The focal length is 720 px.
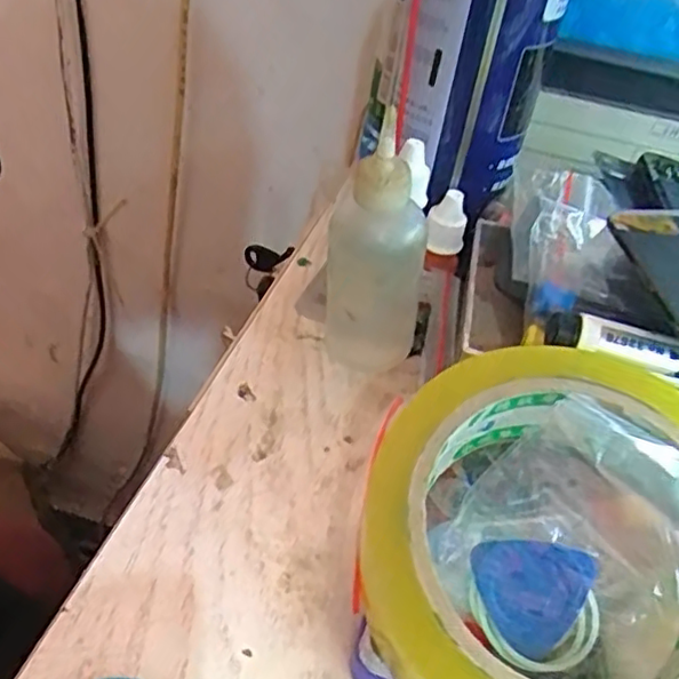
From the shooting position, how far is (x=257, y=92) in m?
0.585

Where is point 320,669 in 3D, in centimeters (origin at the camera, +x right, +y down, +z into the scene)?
(-0.5, 9.0, 19.7)

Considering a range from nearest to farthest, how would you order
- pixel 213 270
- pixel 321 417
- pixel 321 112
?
pixel 321 417, pixel 321 112, pixel 213 270

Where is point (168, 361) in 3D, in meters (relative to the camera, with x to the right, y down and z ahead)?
(-0.188, 0.024, 0.792)

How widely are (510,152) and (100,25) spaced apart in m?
0.403

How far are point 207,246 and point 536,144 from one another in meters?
0.369

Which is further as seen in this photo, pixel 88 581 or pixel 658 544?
pixel 88 581

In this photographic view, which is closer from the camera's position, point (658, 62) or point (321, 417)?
point (321, 417)

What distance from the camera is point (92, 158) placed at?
0.655 m

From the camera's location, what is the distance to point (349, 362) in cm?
29.5

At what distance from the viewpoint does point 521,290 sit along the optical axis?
26.1cm

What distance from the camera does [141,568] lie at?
0.701 feet

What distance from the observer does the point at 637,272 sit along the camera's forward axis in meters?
0.244

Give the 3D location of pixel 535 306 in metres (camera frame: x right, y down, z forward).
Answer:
(0.068, -0.011, 0.250)

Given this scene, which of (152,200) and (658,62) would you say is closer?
(658,62)

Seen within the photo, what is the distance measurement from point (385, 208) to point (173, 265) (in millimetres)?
504

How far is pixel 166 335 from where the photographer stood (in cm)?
76.4

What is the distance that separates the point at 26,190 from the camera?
706mm

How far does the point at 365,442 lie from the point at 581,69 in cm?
25.4

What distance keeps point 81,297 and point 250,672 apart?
0.648 m

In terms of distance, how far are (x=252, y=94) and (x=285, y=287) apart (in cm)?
31.5

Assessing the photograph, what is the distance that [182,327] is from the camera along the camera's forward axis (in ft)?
2.464

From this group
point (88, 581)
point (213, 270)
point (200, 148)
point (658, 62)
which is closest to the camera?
point (88, 581)
